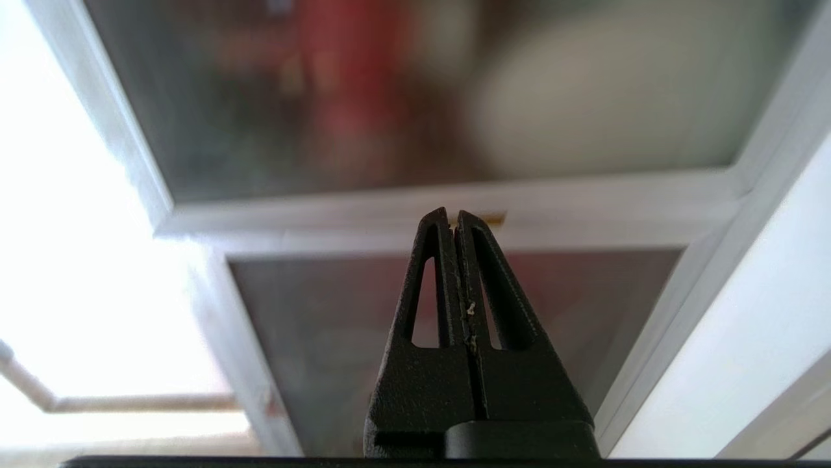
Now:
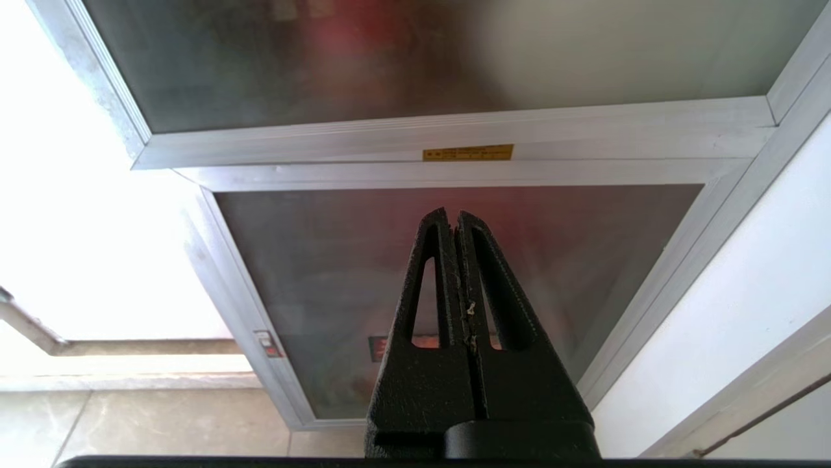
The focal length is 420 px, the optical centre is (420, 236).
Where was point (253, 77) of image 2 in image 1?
[267, 153]
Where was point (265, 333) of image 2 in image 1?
[266, 388]
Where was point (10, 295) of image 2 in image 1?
[11, 350]
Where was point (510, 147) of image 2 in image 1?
[503, 213]
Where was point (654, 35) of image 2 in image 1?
[628, 115]
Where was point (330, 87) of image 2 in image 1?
[337, 161]
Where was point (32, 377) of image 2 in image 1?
[23, 438]
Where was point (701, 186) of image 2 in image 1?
[684, 248]
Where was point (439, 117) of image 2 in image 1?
[437, 187]
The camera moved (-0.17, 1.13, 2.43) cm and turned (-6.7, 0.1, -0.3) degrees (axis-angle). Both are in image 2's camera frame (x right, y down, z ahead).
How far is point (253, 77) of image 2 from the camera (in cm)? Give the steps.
Same point in image 1: (267, 153)
Lens distortion: small
Without the rotation = (267, 153) rotated by (6.7, -0.1, 0.3) degrees = (262, 100)
Shift in y = 100 − 77 = 23 px
Pixels from centre = 100 − 236 = -136 px
Depth = (focal length × move down − pixels from centre × move ahead) ÷ shift = (420 × 1.13 − (-136) × 2.43) ÷ 23 = (474.6 − (-330.48)) ÷ 23 = 805.08 ÷ 23 = 35.0 cm
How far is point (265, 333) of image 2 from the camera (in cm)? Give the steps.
Same point in image 1: (266, 388)
Lens distortion: small
Without the rotation = (266, 388) rotated by (6.7, -0.1, 0.3) degrees = (270, 334)
Shift in x = 270 − 265 = 5 px, too small to triangulate
Depth by eye ≈ 62.6 cm
